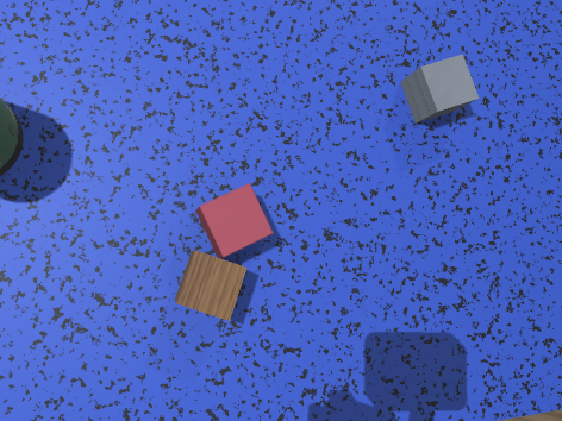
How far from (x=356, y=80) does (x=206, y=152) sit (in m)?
0.14

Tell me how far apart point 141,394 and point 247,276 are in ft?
0.36

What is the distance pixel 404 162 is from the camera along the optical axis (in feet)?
1.46

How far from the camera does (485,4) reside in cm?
47.5

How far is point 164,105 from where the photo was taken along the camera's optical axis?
40.8 cm

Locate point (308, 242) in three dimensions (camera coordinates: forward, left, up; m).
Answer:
(0.423, -0.021, -0.024)

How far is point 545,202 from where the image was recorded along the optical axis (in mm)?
470

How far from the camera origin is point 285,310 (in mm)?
414

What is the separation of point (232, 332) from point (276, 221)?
0.288 ft

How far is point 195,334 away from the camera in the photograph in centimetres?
39.8

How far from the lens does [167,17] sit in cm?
41.4

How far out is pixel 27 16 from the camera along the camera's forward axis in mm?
391

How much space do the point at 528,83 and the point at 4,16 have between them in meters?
0.42

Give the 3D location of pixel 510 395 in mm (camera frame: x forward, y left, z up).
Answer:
(447, -177, -143)

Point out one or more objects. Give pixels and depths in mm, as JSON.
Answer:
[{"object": "block", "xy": [210, 284], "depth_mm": 367}, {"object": "cube", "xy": [233, 221], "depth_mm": 373}]
